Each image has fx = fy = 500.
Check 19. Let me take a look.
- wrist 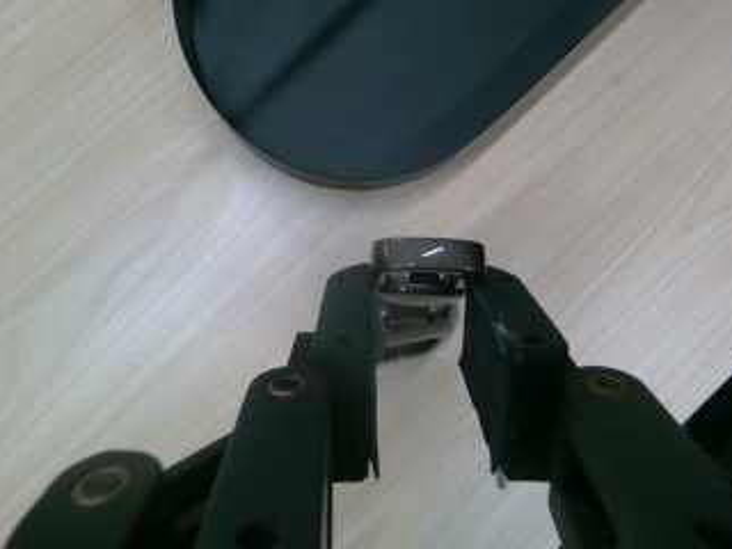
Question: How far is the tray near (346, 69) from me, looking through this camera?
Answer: 234 mm

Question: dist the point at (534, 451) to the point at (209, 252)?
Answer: 186 mm

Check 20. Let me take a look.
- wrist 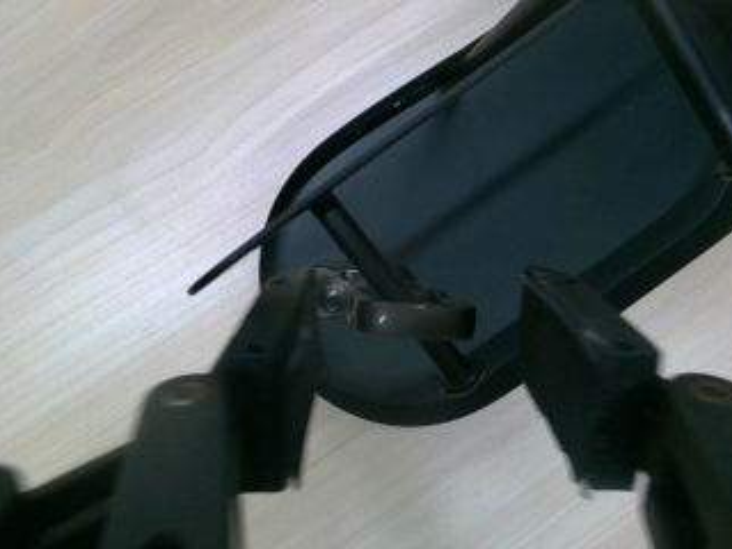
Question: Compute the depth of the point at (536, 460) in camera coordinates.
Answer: 281 mm

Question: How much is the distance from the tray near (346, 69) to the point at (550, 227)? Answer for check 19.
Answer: 124 mm

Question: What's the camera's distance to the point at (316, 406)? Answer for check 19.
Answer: 67 mm

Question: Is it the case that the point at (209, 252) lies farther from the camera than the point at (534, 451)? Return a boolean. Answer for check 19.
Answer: true

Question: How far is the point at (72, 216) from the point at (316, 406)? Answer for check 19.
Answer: 209 mm

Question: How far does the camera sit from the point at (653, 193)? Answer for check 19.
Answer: 245 mm

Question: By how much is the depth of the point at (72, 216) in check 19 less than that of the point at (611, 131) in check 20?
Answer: 41 mm

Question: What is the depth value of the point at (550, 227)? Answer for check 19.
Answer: 242 mm

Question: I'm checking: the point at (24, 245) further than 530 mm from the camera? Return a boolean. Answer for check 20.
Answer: false

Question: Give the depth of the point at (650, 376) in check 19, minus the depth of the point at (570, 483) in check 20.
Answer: -37 mm

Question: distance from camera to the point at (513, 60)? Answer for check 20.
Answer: 260 mm

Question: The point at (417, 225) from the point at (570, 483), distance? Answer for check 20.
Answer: 174 mm

